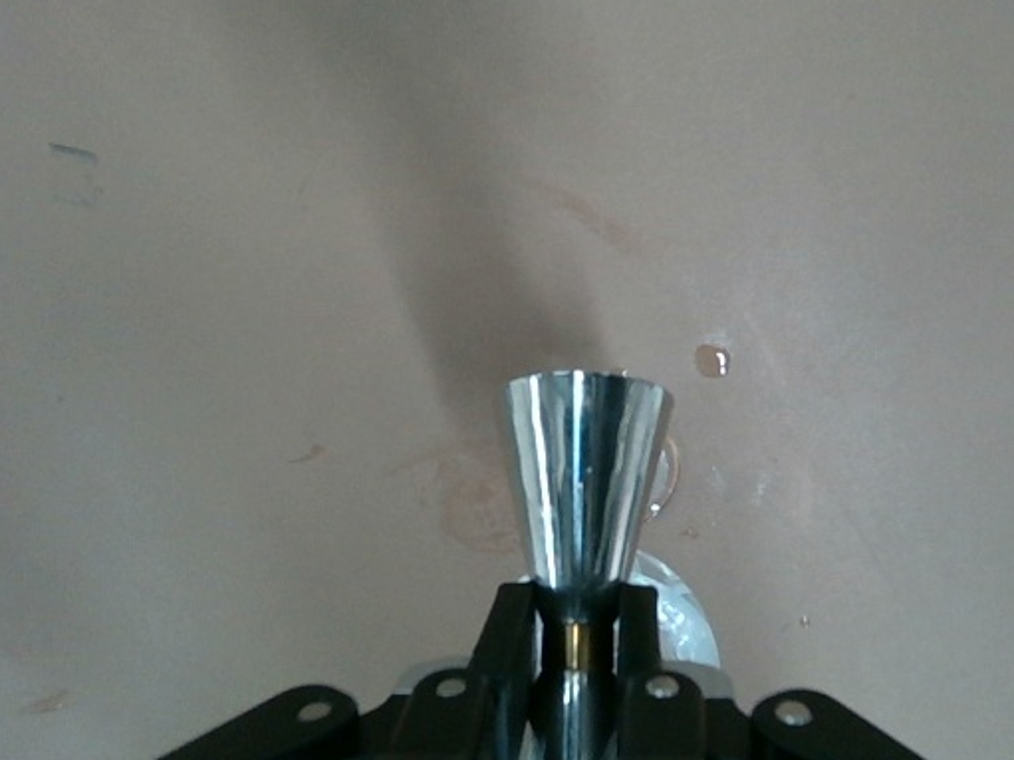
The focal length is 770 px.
width of the shiny metal cone-shaped cup seen at <588, 431> in scene (centimetres): 3
depth reading for the shiny metal cone-shaped cup seen at <588, 431> (centimetres): 15
the shiny metal cone-shaped cup seen at <588, 431> max extent (centimetres): 5
